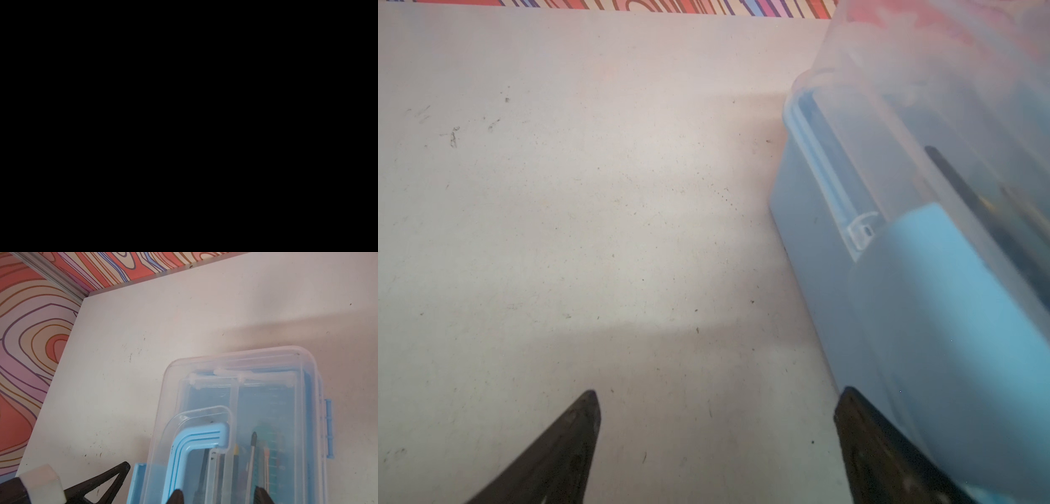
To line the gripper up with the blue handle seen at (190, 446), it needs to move 1.9 centimeters left.
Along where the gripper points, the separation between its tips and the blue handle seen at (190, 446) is 6.0 centimeters.
